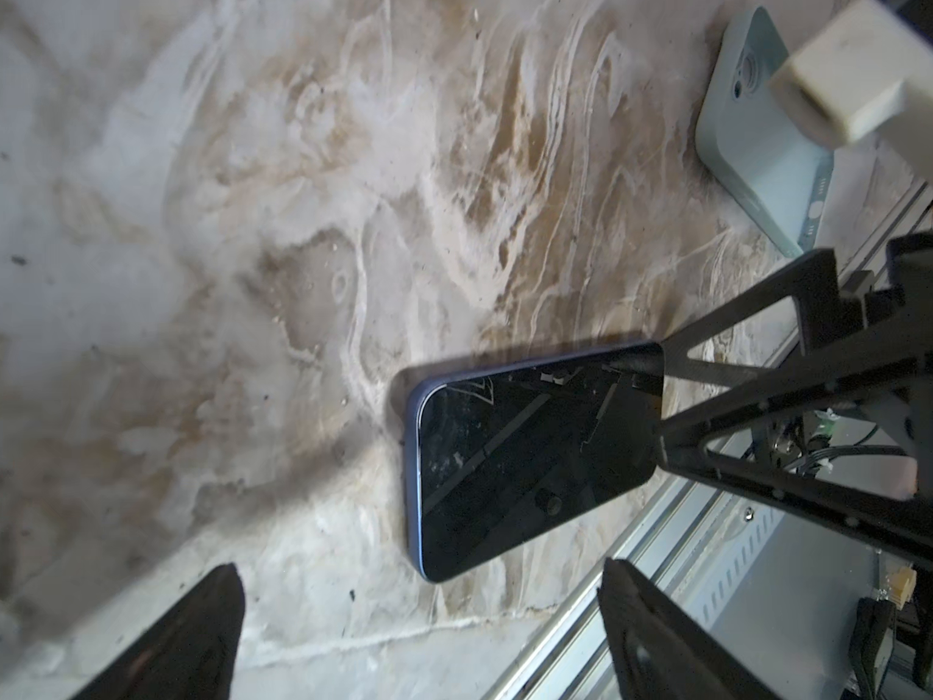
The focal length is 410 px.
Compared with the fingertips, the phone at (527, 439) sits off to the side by 43 mm right.
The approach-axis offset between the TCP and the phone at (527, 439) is 73 mm.
